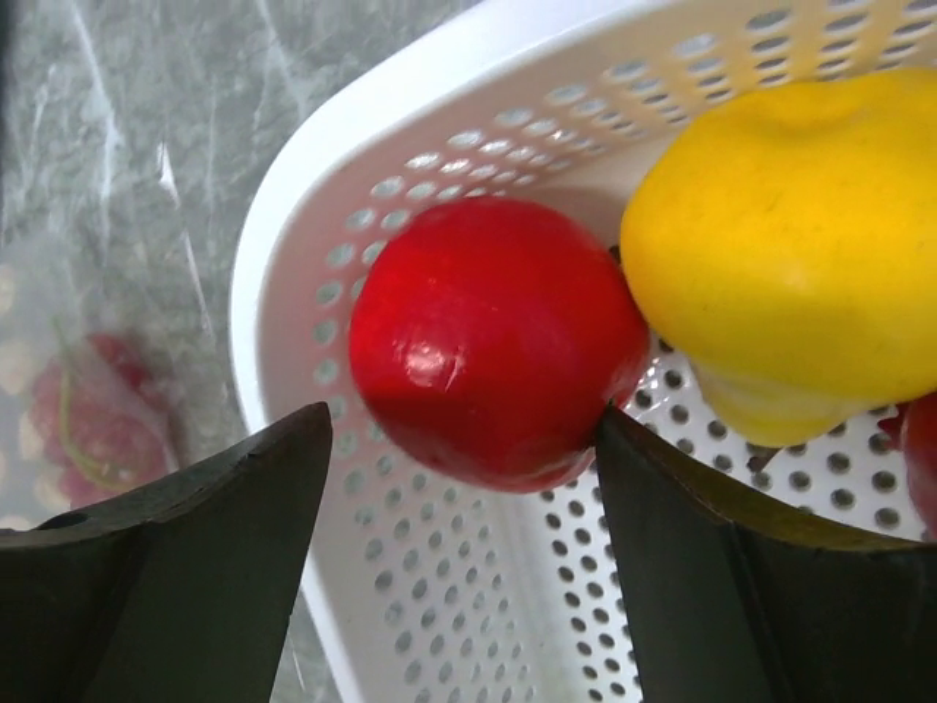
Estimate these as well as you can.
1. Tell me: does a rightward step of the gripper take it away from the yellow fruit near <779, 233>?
no
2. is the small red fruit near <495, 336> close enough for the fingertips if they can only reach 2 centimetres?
no
